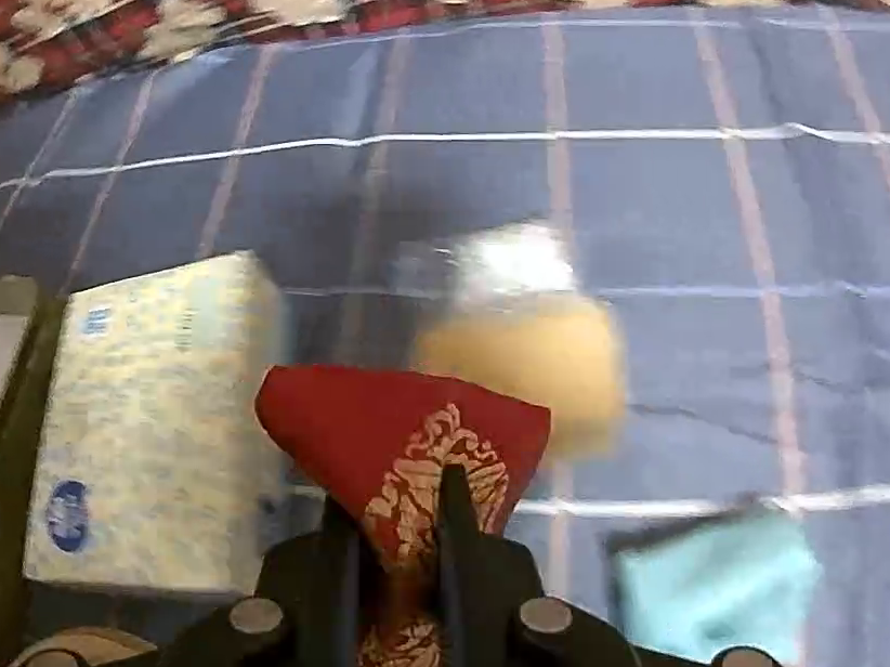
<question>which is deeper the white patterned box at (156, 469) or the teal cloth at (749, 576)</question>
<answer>white patterned box</answer>
